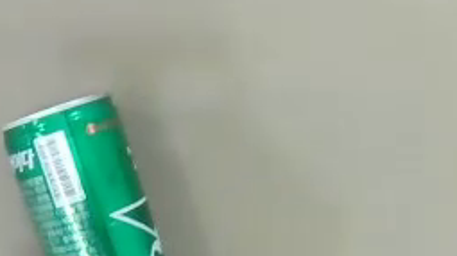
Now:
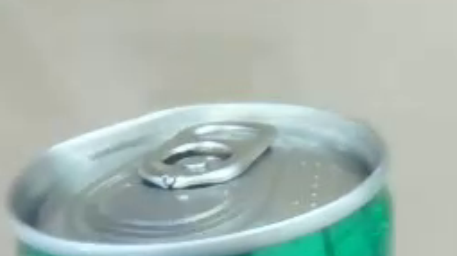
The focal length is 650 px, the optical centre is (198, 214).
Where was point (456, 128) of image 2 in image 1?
[318, 88]
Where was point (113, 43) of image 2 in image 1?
out of view
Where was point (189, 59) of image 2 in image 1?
out of view
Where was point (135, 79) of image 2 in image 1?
out of view
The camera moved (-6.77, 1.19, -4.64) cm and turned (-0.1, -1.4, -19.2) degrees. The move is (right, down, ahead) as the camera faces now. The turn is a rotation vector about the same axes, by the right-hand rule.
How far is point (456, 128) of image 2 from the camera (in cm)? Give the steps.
In image 1: (318, 88)
Lens distortion: too large to triangulate
Estimated depth ~ 36.5 cm
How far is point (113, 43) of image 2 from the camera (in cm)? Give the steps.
In image 1: out of view, so can't triangulate
Estimated depth ~ 35.2 cm
